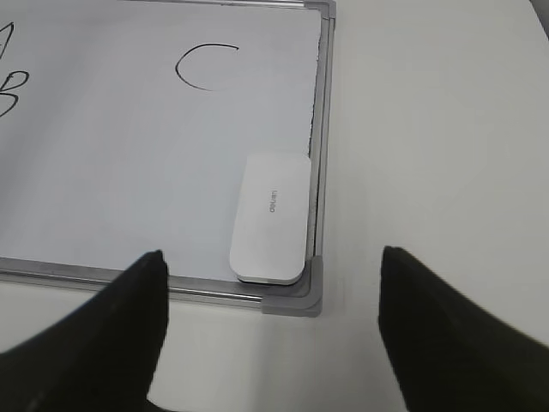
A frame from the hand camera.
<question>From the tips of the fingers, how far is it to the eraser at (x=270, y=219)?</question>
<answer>0.230 m</answer>
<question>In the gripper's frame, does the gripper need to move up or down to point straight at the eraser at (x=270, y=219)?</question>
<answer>down</answer>
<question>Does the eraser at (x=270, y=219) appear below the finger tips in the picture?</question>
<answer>no</answer>
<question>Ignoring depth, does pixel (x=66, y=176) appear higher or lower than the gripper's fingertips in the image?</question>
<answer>higher</answer>
